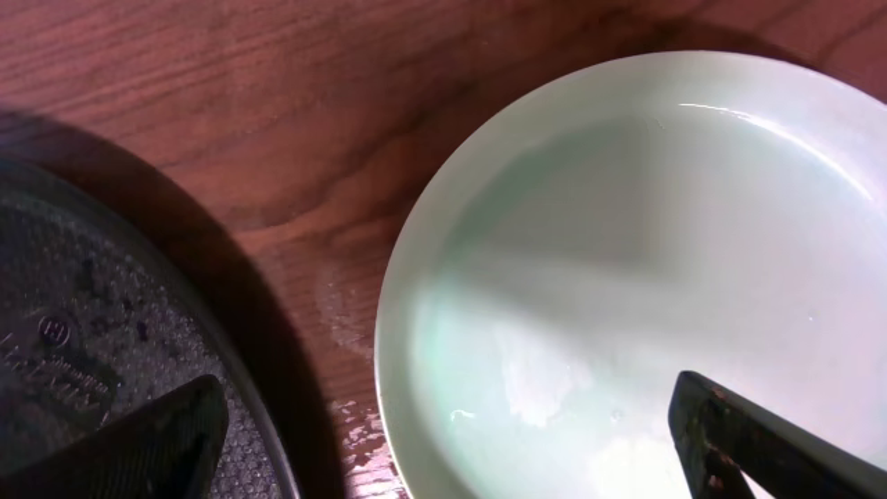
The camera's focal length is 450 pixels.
fingertip aim correction toward the plate @ (652, 264): 74 millimetres right, 0 millimetres up.
remaining stroke from the gripper tips to the plate @ (652, 264): 70 millimetres.
